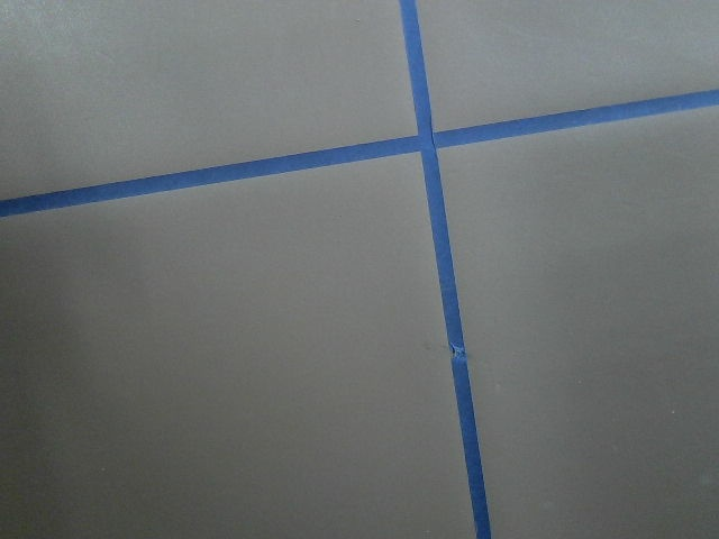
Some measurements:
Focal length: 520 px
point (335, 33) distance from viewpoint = 13 inches
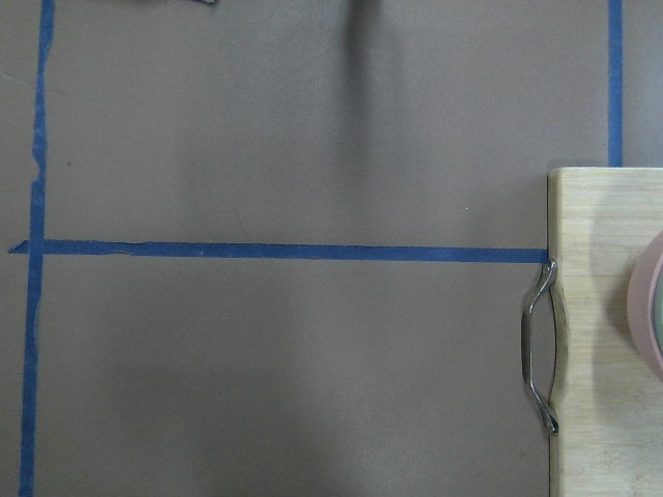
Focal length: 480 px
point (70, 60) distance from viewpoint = 13 inches
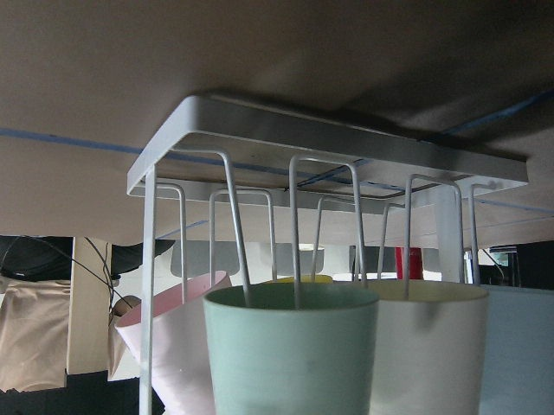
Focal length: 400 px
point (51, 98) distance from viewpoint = 6 inches
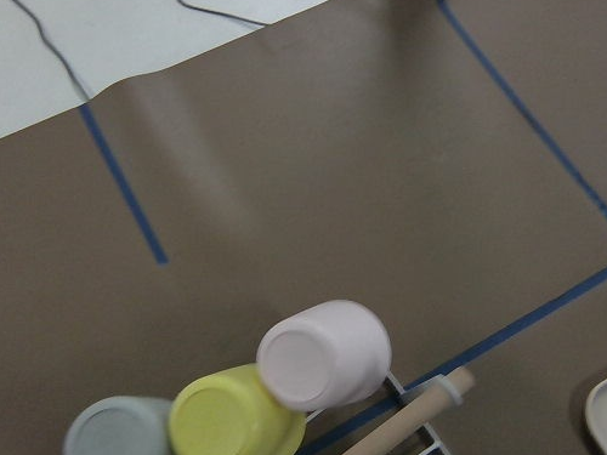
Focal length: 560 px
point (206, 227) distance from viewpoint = 21 inches
